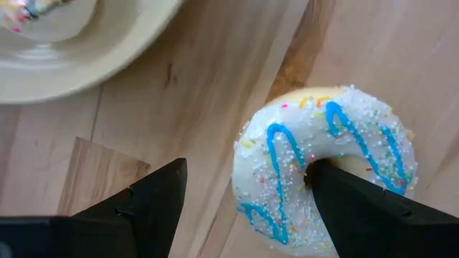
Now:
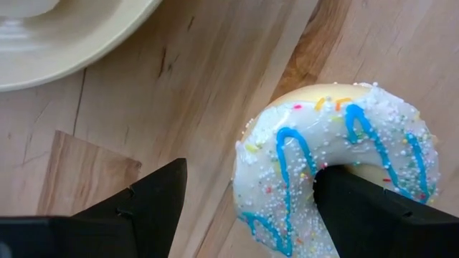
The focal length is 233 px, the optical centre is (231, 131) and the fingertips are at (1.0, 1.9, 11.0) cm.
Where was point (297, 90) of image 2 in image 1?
[286, 94]
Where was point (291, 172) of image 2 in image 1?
[281, 163]
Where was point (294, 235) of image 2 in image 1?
[288, 223]
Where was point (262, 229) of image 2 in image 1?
[259, 218]
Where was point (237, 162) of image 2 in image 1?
[234, 158]
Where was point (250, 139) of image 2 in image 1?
[245, 136]
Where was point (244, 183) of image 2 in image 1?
[241, 176]
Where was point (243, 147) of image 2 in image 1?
[239, 144]
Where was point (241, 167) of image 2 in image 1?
[238, 161]
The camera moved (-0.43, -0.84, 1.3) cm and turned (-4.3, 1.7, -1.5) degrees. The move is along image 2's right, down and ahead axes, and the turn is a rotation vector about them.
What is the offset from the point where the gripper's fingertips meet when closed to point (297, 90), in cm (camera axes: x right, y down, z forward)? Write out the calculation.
Match in image 1: (286, 94)
Lens distortion: small, but the point shifts too little to triangulate reliably
Depth ≈ 9.5 cm
Right of the camera = (x - centre x) · depth / focal length = (297 - 231) · 9.5 / 233 = 2.7 cm
Down from the camera = (y - centre y) · depth / focal length = (90 - 131) · 9.5 / 233 = -1.7 cm
Offset = (right, down, depth) - fingertips = (2.7, -1.7, 9.5) - (1.0, 1.9, 11.0) = (1.7, -3.6, -1.5) cm
Between the fingers? no
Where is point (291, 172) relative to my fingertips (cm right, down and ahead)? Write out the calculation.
Match in image 1: (281, 163)
Lens distortion: small
Corrected for the turn = (281, 163) rotated by (4.3, -1.7, 1.5) degrees = (273, 146)
Parallax in y = 146 - 172 = -26 px
Pixels from centre = 146 - 131 = 15 px
Depth = (focal length · move down - pixels from centre · move ahead) / parallax = (233 · (-0.84) - 15 · 1.3) / (-26) = (-195.72 - 19.5) / (-26) = -215.22 / (-26) = 8.3 cm
Right of the camera = (x - centre x) · depth / focal length = (291 - 231) · 8.3 / 233 = 2.1 cm
Down from the camera = (y - centre y) · depth / focal length = (172 - 131) · 8.3 / 233 = 1.5 cm
Offset = (right, down, depth) - fingertips = (2.1, 1.5, 8.3) - (1.0, 1.9, 11.0) = (1.1, -0.4, -2.7) cm
Between the fingers? maybe
